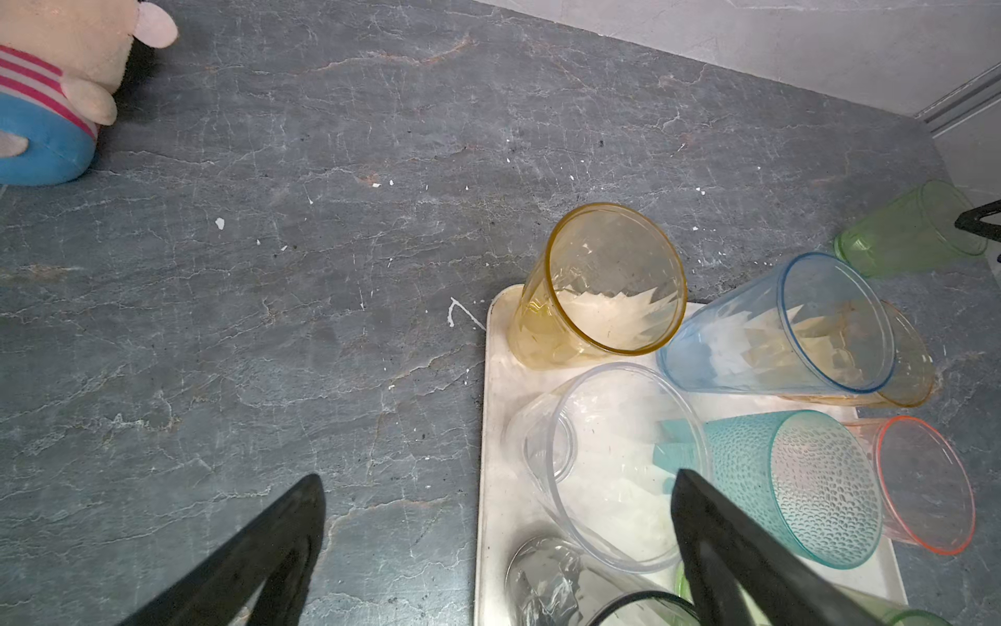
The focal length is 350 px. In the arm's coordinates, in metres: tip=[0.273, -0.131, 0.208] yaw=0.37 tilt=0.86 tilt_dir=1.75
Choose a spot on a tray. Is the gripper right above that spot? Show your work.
Tray: pixel (512, 516)
Going straight down, the gripper lands at: (443, 465)
Error right in the image ≈ 0.054 m
Error up in the image ≈ -0.035 m
Image right, in the arm's axes = (cos(yaw), sin(yaw)) = (cos(0.37), sin(0.37)) = (0.932, 0.362)
Image up, in the arm's axes = (-sin(yaw), cos(yaw)) = (-0.362, 0.932)
Move = error right * image right + error up * image up = 0.054 * (0.932, 0.362) + (-0.035) * (-0.362, 0.932) = (0.063, -0.013) m
Goal = tip + move = (0.273, -0.131) + (0.063, -0.013) = (0.336, -0.144) m
Length of the move = sqrt(0.063^2 + (-0.013)^2) = 0.064 m
Lined up (within 0.02 m)? 0.064 >= 0.02, so no
